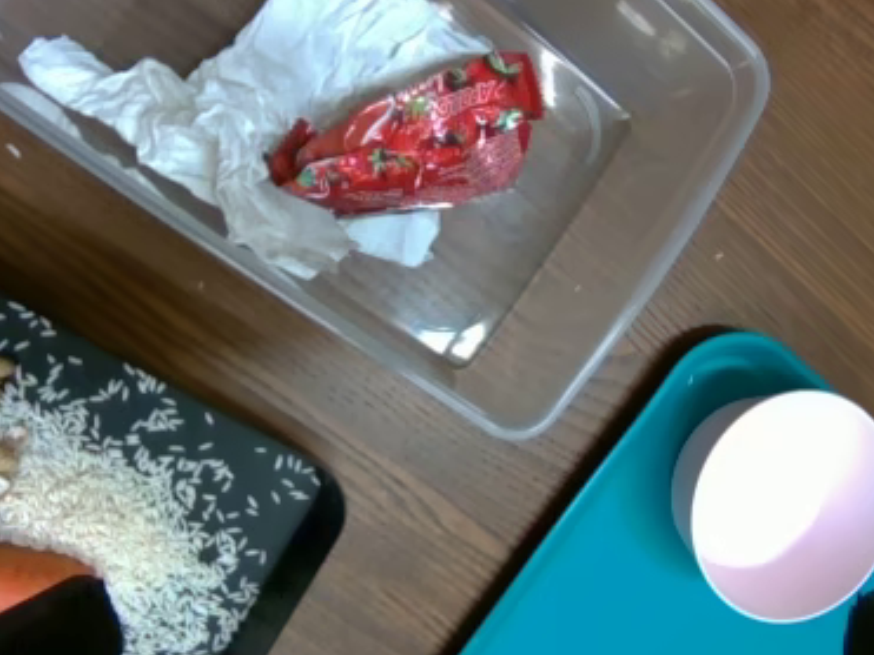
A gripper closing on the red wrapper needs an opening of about 5 centimetres.
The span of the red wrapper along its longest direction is 11 centimetres.
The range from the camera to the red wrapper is 31 centimetres.
